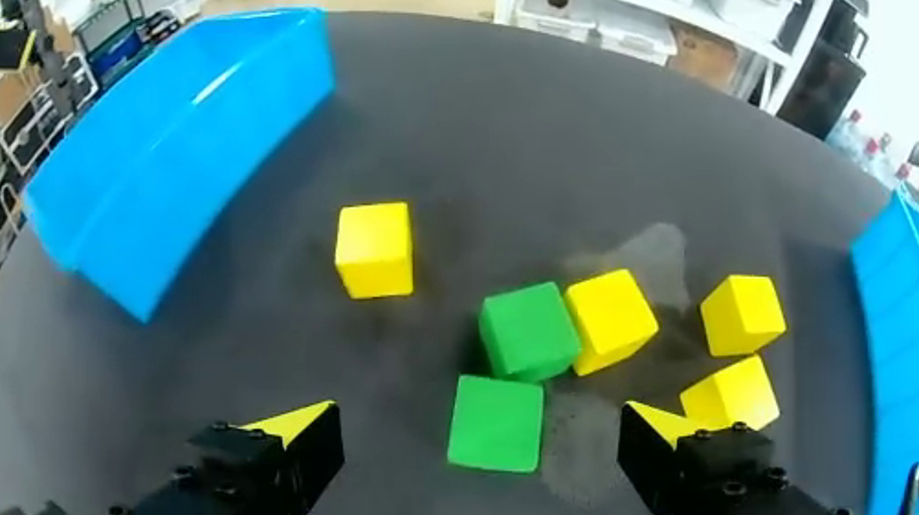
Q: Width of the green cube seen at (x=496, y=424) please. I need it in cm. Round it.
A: 3
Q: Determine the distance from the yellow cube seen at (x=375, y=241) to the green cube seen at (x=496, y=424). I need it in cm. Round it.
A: 9
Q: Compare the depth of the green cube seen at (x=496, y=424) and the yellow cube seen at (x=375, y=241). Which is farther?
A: yellow cube
